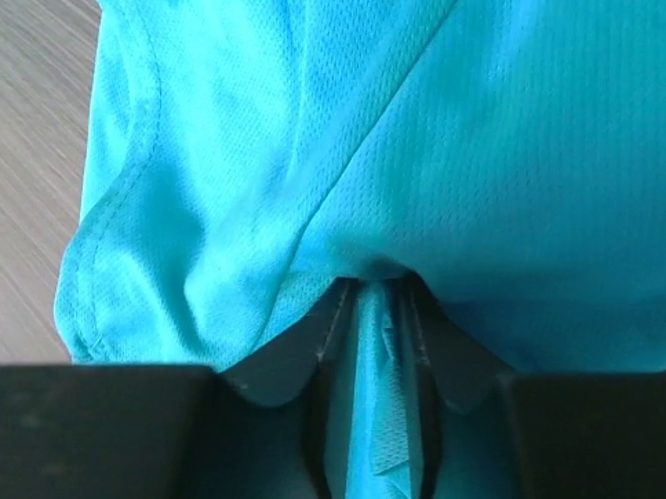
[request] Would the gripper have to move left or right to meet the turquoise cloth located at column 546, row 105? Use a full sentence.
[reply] In the photo, the turquoise cloth located at column 546, row 105 is found to the right of the gripper.
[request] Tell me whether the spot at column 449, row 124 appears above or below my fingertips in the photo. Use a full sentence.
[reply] In the photo, the spot at column 449, row 124 is above the fingertips.
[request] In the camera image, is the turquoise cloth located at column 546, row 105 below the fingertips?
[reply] No.
